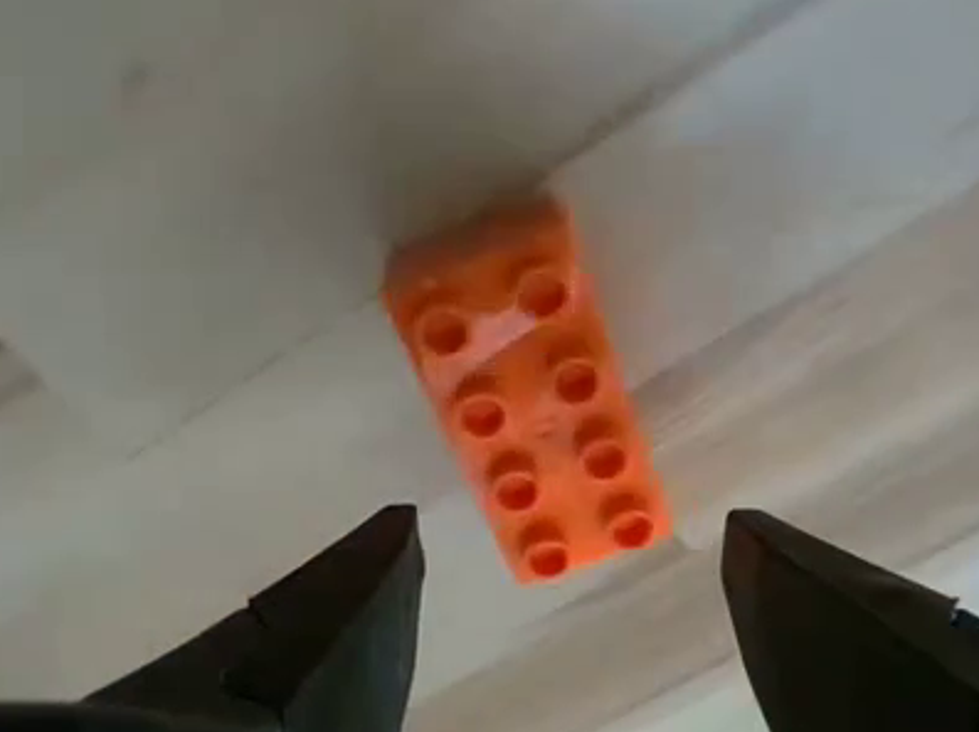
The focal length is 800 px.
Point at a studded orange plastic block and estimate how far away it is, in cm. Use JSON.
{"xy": [487, 294], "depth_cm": 12.4}
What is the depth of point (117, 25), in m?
0.120
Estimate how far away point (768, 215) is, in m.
0.143
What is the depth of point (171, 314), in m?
0.143
